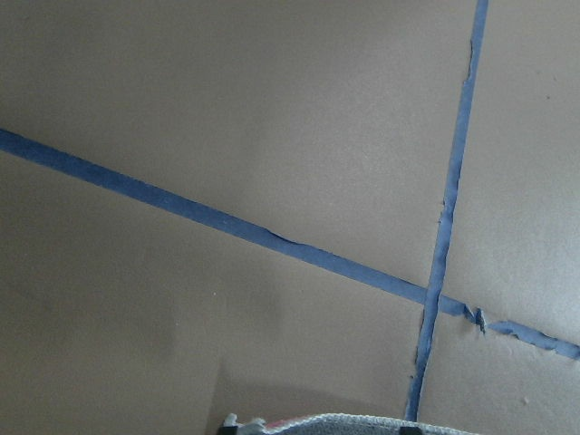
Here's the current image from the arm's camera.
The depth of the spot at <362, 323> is 9.6 inches.
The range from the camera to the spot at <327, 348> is 9.2 inches.
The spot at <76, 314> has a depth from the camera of 7.8 inches.
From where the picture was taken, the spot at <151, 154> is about 8.8 inches away.
